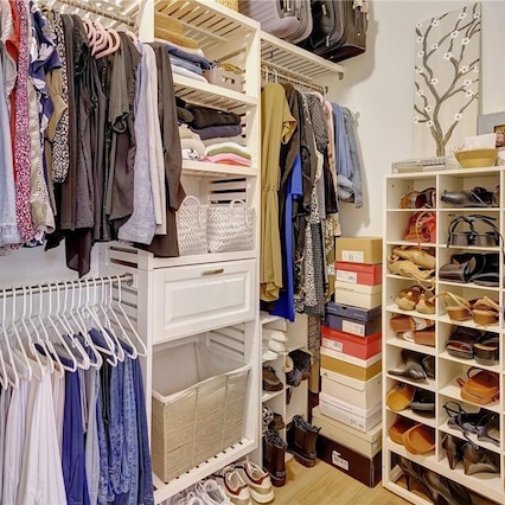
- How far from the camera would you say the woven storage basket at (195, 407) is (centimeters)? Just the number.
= 182.1
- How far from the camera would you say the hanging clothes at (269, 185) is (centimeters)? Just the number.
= 201.1
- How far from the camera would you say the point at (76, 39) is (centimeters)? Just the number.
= 145.9
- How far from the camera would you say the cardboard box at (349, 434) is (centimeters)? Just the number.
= 222.1
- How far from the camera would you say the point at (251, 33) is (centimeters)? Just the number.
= 200.2
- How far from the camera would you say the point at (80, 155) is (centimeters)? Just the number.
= 144.0
